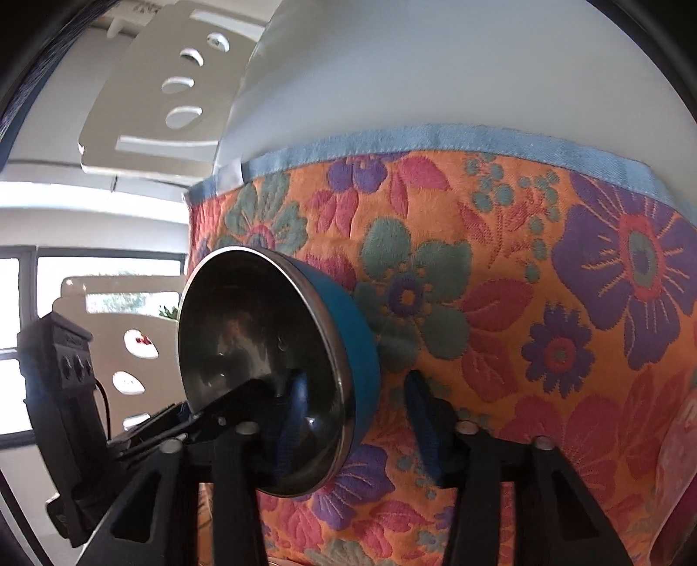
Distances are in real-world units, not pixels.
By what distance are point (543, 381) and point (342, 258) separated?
12.5 centimetres

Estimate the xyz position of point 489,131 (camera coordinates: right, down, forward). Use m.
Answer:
(0.077, -0.098, 0.111)

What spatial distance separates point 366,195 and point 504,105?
0.11 metres

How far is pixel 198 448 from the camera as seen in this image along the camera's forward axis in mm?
69

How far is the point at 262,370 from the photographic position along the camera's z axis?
0.16 metres

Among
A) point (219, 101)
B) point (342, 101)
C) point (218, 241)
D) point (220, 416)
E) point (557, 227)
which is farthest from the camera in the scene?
point (219, 101)

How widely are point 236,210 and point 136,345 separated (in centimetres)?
25.4

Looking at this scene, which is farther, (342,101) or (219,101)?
(219,101)

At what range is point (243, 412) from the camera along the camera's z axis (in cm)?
13.9

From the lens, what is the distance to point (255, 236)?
0.598 feet

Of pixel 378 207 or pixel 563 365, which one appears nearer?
pixel 563 365

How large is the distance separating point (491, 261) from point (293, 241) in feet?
0.38

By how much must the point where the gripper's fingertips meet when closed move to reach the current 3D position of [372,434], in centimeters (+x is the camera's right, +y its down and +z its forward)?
(1.1, 3.7, 1.5)

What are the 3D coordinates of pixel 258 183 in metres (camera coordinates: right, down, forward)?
(-0.072, -0.097, 0.185)

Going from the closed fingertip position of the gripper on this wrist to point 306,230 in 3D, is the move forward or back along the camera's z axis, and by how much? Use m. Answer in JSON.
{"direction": "forward", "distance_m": 0.032}

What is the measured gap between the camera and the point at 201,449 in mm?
69

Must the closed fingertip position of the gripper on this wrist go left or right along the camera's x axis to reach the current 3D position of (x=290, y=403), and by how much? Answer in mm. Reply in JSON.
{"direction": "left", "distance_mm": 23}

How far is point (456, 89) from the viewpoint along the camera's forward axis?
117mm

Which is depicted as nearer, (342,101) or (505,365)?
(505,365)

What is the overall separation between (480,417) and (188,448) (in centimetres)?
12.9

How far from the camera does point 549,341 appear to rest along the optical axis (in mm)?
100

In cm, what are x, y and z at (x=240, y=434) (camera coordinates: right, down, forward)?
(-3.5, 4.0, 7.3)

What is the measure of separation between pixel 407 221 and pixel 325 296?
6.6cm

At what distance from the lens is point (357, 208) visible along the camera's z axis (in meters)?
0.14

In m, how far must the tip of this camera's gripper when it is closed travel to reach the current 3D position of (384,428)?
0.04

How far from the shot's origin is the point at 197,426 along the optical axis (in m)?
0.11

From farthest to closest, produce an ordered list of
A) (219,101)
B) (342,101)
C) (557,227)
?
(219,101), (342,101), (557,227)
